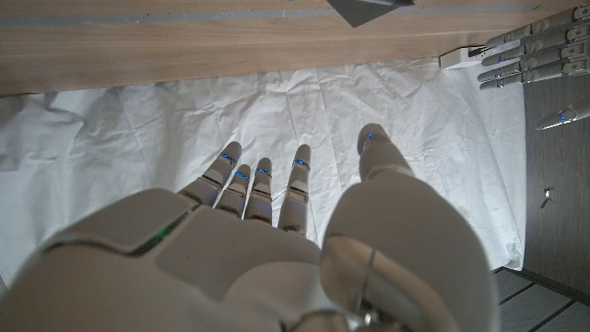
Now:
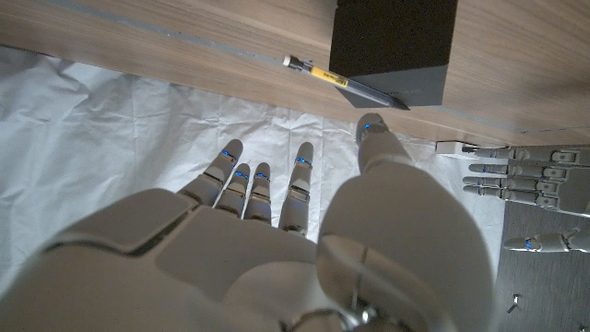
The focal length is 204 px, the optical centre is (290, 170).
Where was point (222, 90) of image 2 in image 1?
[208, 73]
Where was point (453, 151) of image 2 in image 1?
[458, 60]
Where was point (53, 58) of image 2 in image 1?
[36, 95]
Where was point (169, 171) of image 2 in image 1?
[183, 169]
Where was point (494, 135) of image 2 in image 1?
[502, 24]
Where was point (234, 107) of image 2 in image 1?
[225, 87]
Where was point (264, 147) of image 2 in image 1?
[265, 118]
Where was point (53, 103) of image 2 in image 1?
[54, 140]
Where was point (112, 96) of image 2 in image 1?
[105, 115]
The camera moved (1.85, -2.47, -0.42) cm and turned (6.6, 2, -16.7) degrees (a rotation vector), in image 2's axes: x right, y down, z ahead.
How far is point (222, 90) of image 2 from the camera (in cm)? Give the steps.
In image 1: (208, 73)
Lens distortion: small, but non-square pixels can throw off triangulation
Depth ≈ 51.9 cm
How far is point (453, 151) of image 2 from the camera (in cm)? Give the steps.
In image 1: (458, 60)
Lens distortion: small, but non-square pixels can throw off triangulation
Depth ≈ 75.0 cm
